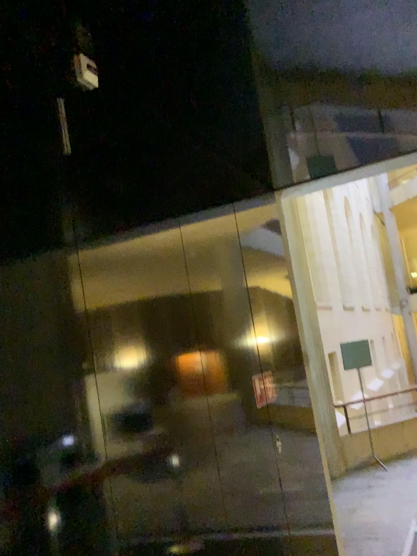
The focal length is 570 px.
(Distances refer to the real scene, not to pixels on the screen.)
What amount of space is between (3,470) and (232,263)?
5.85ft

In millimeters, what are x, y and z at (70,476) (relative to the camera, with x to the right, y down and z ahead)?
(-345, 496, 1425)

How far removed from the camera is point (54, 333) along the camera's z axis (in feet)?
4.84

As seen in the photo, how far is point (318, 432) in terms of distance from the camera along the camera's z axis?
3852 millimetres

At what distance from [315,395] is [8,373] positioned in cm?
282

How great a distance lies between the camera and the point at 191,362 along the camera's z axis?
212 centimetres

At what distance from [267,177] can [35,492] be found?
9.82ft

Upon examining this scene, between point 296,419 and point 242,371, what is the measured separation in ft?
2.68

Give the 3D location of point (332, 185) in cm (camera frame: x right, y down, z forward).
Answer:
(82, -62, 380)

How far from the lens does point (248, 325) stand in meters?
3.02

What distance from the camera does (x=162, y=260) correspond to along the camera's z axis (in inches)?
83.9

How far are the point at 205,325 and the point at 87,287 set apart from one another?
0.84 metres

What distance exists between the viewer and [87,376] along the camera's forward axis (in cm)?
159

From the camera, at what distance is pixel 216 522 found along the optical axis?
212 cm

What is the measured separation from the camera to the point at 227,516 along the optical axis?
86.6 inches

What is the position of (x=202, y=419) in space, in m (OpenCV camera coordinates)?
(-0.02, 0.53, 2.12)

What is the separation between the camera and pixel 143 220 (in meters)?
2.07
